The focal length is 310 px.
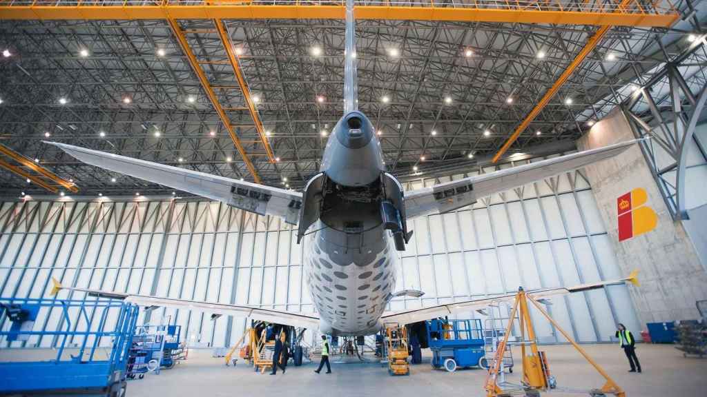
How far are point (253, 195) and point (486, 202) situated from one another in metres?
27.5

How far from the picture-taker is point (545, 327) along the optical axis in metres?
24.4

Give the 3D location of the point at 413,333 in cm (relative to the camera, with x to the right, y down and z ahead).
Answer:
(295, 663, 1518)

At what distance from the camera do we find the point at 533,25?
17.8 m

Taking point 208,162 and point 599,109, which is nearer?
point 599,109

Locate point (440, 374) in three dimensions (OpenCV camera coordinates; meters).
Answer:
(2.98, 6.01, 10.58)

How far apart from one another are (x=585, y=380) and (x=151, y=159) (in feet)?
116

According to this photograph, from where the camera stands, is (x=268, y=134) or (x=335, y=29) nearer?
(x=335, y=29)

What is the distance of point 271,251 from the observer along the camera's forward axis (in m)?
32.6

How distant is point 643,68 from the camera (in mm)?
20281

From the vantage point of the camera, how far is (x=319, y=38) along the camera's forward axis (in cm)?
2038

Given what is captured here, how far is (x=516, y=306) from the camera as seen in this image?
6.87 m

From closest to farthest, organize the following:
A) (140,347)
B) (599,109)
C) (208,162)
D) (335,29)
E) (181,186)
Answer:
(181,186)
(140,347)
(335,29)
(599,109)
(208,162)

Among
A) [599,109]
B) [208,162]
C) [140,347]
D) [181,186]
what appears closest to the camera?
[181,186]

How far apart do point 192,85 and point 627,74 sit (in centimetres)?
3056

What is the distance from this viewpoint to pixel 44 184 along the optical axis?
30.8 m

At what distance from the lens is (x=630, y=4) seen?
1570 centimetres

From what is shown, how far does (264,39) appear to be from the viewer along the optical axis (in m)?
19.6

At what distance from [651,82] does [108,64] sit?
35.8m

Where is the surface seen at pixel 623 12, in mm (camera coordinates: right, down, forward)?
(13017, -8984, 14992)

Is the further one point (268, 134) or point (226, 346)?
point (226, 346)

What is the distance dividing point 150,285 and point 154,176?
1285 inches

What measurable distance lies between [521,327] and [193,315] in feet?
103
